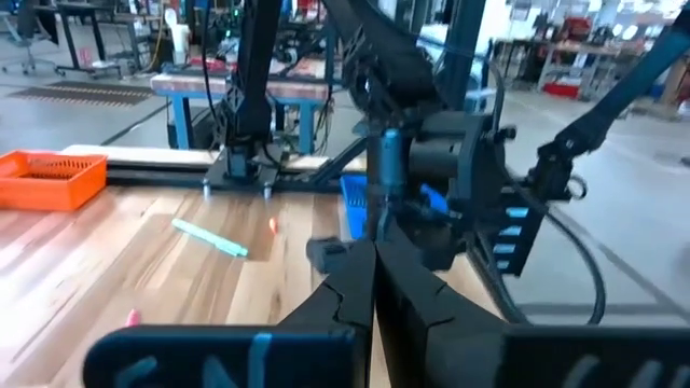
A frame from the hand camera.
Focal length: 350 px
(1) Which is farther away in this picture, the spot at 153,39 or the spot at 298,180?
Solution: The spot at 153,39.
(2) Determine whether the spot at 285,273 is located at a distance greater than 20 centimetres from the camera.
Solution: Yes.
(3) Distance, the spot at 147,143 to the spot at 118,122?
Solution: 68.9 centimetres.
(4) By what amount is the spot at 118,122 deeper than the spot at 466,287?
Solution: 281.4 centimetres.
